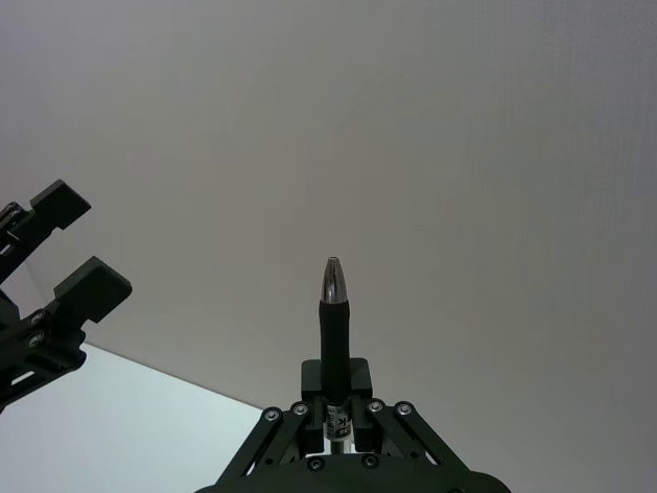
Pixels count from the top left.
The camera's distance to point x=402, y=456 comes out to 125 mm.
Of point x=456, y=375 and the pen at x=334, y=322, the one with the larger depth is point x=456, y=375.
The z-distance from the camera to point x=556, y=313 is 259 mm.
As for point x=626, y=344 and point x=127, y=27, the farther away is point x=127, y=27.
Point x=641, y=459 sits 272 mm from the camera.
The photo places point x=550, y=460 at a depth of 313 mm.
